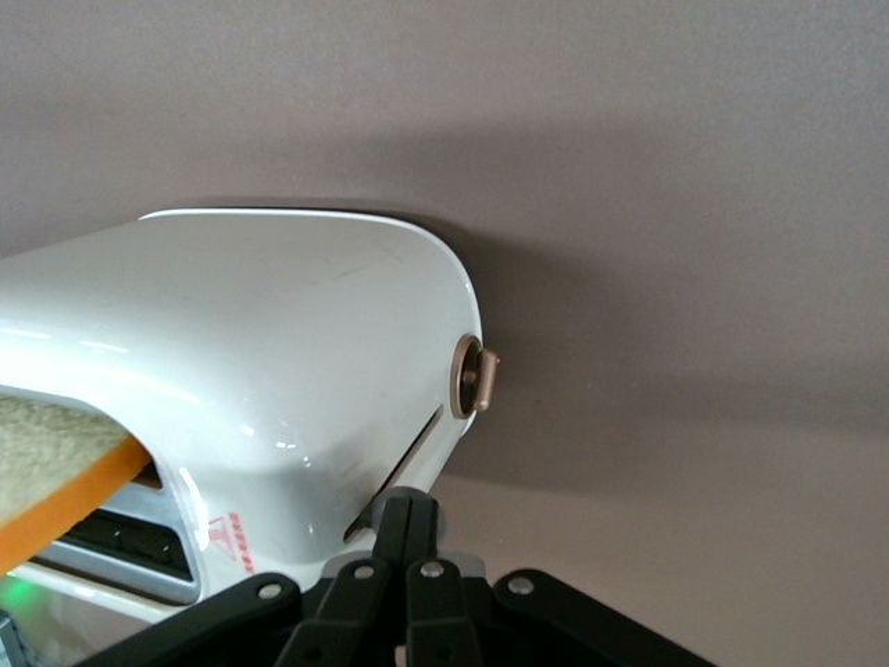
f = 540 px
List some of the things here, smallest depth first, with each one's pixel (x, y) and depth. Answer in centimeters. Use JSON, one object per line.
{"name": "white toaster", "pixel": [277, 371], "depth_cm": 15.3}
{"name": "bread slice", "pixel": [59, 464], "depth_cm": 16.4}

